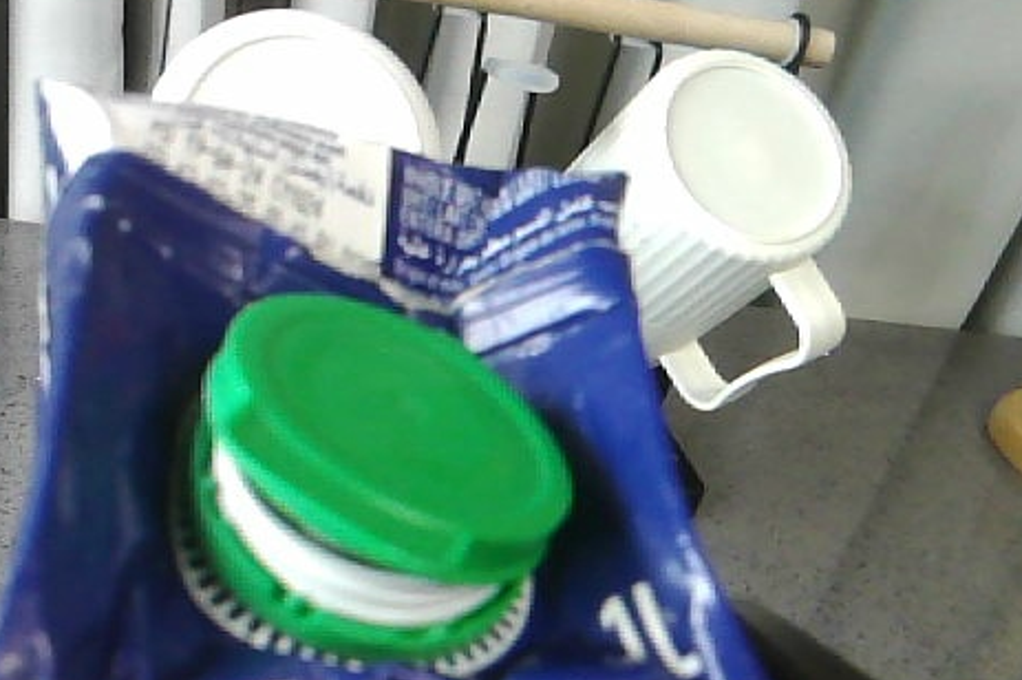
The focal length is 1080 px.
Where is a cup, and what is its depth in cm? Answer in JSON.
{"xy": [292, 65], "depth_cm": 30.2}
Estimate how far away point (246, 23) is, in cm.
30.3
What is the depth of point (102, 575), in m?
0.07
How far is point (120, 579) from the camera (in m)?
0.07
